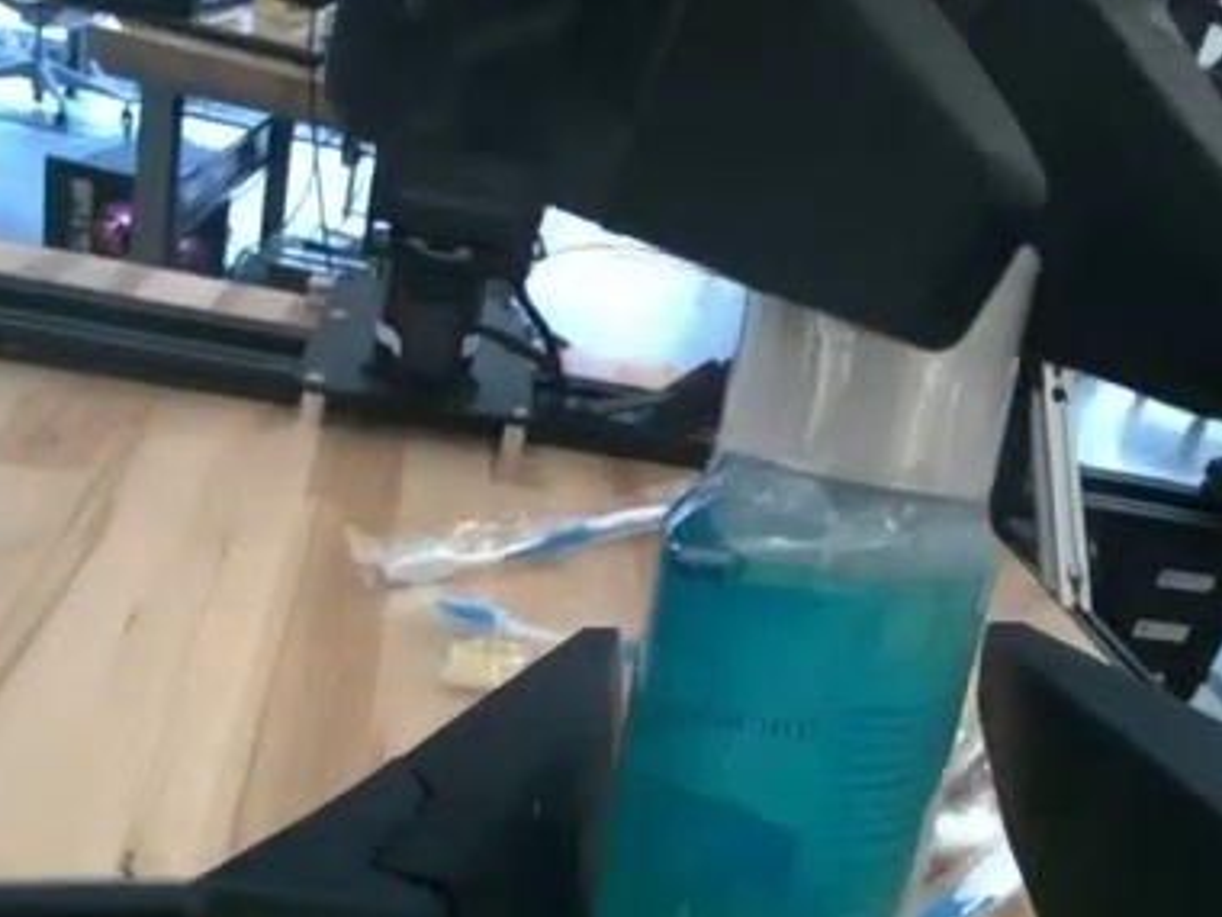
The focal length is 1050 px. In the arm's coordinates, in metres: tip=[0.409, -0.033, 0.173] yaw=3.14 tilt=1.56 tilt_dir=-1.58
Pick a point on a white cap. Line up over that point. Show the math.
White cap: at (873, 410)
Spot straight below the gripper: (813, 664)
Gap right in the image ≈ -0.006 m (measured parallel to the ground, though from here the point appears right of the landing spot)
Gap up in the image ≈ -0.018 m (measured parallel to the ground, though from here the point appears above the landing spot)
Image right, in the arm's axes = (cos(yaw), sin(yaw)) = (cos(3.14), sin(3.14)) = (-1.000, 0.002)
Image up, in the arm's axes = (-sin(yaw), cos(yaw)) = (-0.002, -1.000)
Move = gap right * image right + gap up * image up = -0.006 * (-1.000, 0.002) + (-0.018) * (-0.002, -1.000) = (0.006, 0.018) m
New position = tip + move = (0.409, -0.033) + (0.006, 0.018) = (0.415, -0.015) m
Length of the move = sqrt(0.006^2 + 0.018^2) = 0.019 m
Lined up before moving (within 0.02 m)? 0.019 < 0.02, so yes
